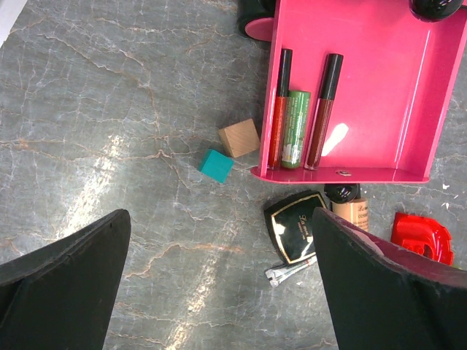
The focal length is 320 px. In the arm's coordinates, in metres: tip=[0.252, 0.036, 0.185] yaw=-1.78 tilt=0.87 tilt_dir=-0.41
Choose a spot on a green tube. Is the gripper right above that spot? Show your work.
Green tube: at (295, 127)
Where the gripper would land: (182, 189)
Error right in the image: about 0.091 m
Error up in the image: about 0.056 m
Image right, in the arm's axes = (cos(yaw), sin(yaw)) = (cos(-1.78), sin(-1.78)) = (-0.208, -0.978)
Image up, in the arm's axes = (-sin(yaw), cos(yaw)) = (0.978, -0.208)
Move = error right * image right + error up * image up = 0.091 * (-0.208, -0.978) + 0.056 * (0.978, -0.208) = (0.036, -0.101) m
Target = tip + move = (0.252, 0.036) + (0.036, -0.101) = (0.288, -0.065) m
Length of the move = sqrt(0.036^2 + (-0.101)^2) = 0.107 m
Lined up (within 0.02 m)? 0.107 >= 0.02, so no
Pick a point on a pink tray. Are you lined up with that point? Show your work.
Pink tray: at (402, 51)
Where the gripper would land: (182, 189)
Error right in the image: about 0.196 m
Error up in the image: about 0.126 m
Image right, in the arm's axes = (cos(yaw), sin(yaw)) = (cos(-1.78), sin(-1.78)) = (-0.208, -0.978)
Image up, in the arm's axes = (-sin(yaw), cos(yaw)) = (0.978, -0.208)
Move = error right * image right + error up * image up = 0.196 * (-0.208, -0.978) + 0.126 * (0.978, -0.208) = (0.082, -0.218) m
Target = tip + move = (0.252, 0.036) + (0.082, -0.218) = (0.334, -0.182) m
Length of the move = sqrt(0.082^2 + (-0.218)^2) = 0.233 m
Lined up (within 0.02 m)? 0.233 >= 0.02, so no
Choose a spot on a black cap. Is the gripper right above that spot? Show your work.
Black cap: at (333, 58)
Where the gripper would land: (182, 189)
Error right in the image: about 0.123 m
Error up in the image: about 0.114 m
Image right, in the arm's axes = (cos(yaw), sin(yaw)) = (cos(-1.78), sin(-1.78)) = (-0.208, -0.978)
Image up, in the arm's axes = (-sin(yaw), cos(yaw)) = (0.978, -0.208)
Move = error right * image right + error up * image up = 0.123 * (-0.208, -0.978) + 0.114 * (0.978, -0.208) = (0.086, -0.144) m
Target = tip + move = (0.252, 0.036) + (0.086, -0.144) = (0.338, -0.108) m
Length of the move = sqrt(0.086^2 + (-0.144)^2) = 0.168 m
Lined up (within 0.02 m)? 0.168 >= 0.02, so no
